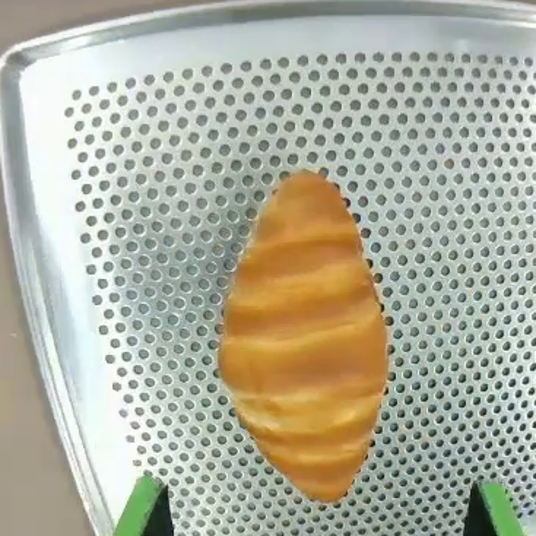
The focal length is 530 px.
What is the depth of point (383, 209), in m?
0.227
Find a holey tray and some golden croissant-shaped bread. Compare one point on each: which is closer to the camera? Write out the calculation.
Holey tray: at (473, 126), depth ≈ 22.0 cm
Golden croissant-shaped bread: at (303, 345), depth ≈ 19.7 cm
Compare the depths: 19.7 < 22.0
Closer: golden croissant-shaped bread
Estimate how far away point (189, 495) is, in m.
0.260
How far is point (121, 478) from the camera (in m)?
0.251
